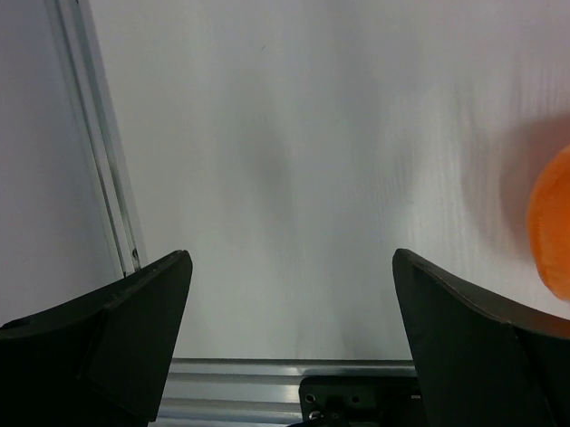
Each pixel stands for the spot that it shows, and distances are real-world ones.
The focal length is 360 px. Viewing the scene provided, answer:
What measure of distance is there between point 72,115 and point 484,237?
0.35m

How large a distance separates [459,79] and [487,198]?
0.09 metres

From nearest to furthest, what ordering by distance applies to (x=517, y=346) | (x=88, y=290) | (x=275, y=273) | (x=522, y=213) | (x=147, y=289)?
(x=517, y=346), (x=147, y=289), (x=522, y=213), (x=275, y=273), (x=88, y=290)

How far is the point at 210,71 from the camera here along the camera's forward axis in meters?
0.27

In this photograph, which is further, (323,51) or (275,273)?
(275,273)

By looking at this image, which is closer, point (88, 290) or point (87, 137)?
point (87, 137)

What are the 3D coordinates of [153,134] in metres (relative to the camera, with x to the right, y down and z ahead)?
(-0.108, -0.065, 0.290)

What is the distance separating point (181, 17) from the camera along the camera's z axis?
10.29 inches

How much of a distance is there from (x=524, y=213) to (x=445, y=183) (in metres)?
0.06

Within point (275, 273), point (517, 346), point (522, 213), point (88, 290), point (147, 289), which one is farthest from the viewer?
point (88, 290)

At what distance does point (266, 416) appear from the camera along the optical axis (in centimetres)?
33.2

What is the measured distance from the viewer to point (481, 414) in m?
0.08

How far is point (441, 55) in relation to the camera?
0.23m

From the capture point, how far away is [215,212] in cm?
29.5

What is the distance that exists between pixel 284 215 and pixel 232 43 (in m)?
0.13

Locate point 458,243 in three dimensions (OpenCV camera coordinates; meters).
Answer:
(0.128, 0.022, 0.259)

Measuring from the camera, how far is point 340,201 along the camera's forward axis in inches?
10.63

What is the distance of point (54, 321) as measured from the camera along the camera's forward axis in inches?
2.96

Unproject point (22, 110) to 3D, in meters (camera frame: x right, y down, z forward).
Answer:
(-0.219, -0.086, 0.294)

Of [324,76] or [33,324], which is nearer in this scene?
[33,324]

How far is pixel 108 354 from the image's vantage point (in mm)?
84

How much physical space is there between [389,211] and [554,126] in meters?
0.12

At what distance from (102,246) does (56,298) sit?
0.06m
